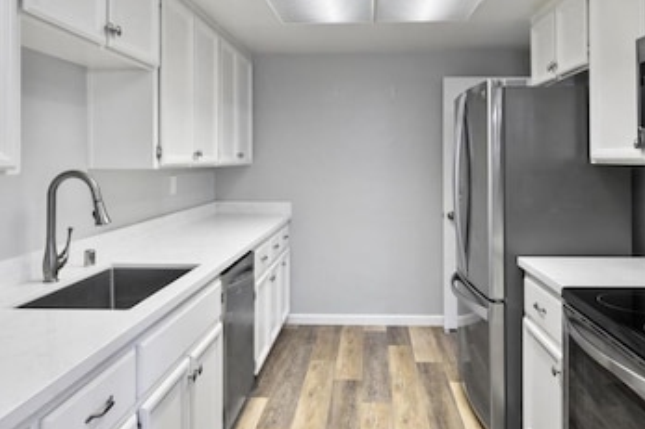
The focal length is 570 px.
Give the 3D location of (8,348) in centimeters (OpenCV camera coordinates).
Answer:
(-73, 31, 138)

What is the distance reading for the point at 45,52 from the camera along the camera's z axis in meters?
2.28

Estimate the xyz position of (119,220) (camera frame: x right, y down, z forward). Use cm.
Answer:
(-102, 3, 298)

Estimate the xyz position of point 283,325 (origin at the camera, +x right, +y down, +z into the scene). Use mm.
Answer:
(-304, 894, 4617)

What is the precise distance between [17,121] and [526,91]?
6.59 ft

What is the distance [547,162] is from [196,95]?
1860 millimetres

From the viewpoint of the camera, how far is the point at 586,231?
2562mm

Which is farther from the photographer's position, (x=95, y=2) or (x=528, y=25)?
(x=528, y=25)

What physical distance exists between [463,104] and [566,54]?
553 millimetres

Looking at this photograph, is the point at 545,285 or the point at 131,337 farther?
the point at 545,285

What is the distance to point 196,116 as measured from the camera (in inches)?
125

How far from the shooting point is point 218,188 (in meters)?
4.85

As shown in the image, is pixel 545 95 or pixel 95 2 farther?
pixel 545 95

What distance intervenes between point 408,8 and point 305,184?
189 cm

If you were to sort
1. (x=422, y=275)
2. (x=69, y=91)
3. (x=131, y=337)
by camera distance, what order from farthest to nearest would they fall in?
(x=422, y=275) > (x=69, y=91) > (x=131, y=337)

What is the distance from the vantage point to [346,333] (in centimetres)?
451

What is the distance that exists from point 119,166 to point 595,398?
84.6 inches

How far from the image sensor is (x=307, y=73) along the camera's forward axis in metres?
4.71

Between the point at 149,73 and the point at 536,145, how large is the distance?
1.77 m

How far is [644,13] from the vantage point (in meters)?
2.08

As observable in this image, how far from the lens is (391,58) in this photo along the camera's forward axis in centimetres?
463

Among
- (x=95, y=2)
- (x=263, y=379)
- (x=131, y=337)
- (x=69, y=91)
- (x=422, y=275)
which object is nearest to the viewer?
(x=131, y=337)

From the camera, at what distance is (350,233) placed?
475 cm
